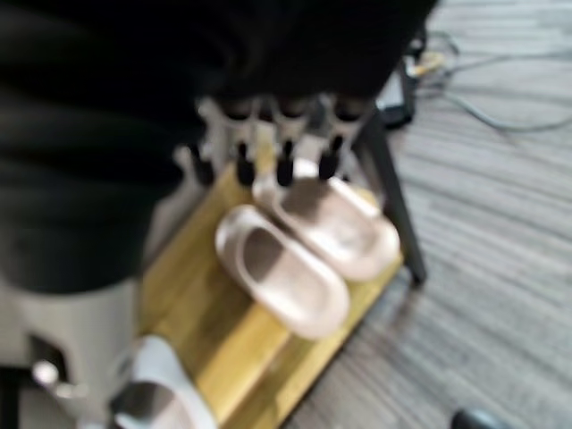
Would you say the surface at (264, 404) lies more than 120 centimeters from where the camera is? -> no
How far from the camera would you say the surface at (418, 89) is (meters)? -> 0.878 meters.
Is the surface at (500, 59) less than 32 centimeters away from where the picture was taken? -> no
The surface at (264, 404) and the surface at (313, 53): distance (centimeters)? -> They're about 56.1 centimeters apart.
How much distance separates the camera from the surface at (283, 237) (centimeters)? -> Roughly 38.5 centimeters.
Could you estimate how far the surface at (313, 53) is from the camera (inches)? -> I'd say 3.1 inches.
